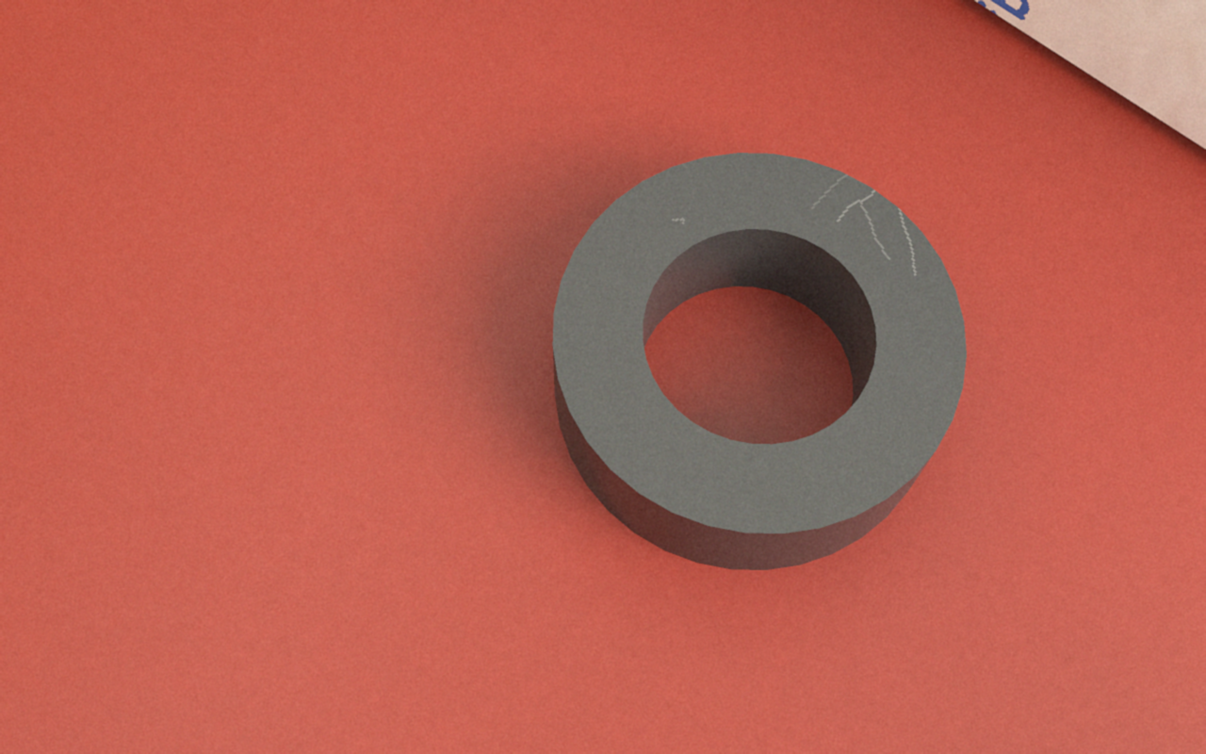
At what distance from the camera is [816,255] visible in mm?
213

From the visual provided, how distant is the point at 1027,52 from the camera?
246 mm

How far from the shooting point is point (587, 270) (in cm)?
20.9

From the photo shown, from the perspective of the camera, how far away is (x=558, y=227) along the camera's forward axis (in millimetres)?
232

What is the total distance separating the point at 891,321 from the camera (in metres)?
0.21

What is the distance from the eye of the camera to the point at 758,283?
227mm

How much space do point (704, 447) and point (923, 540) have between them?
3.9 cm

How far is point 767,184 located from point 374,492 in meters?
0.07

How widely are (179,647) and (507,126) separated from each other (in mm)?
94

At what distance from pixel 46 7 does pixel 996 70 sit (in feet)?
0.51

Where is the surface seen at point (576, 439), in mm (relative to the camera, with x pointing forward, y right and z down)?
(207, -4, 9)

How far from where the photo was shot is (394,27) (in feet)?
0.81

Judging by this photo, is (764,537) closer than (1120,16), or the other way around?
(764,537)

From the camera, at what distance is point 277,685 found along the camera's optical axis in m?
0.21

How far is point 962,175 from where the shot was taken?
9.33 inches

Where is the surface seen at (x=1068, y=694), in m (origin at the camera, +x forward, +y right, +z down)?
(0.207, 0.064, 0.044)

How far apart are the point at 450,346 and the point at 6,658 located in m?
0.07

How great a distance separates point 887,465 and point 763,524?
0.061 ft

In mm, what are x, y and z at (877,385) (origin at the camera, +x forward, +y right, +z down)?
(203, 37, 1)

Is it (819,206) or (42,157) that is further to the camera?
(42,157)

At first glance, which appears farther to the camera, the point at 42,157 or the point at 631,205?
the point at 42,157
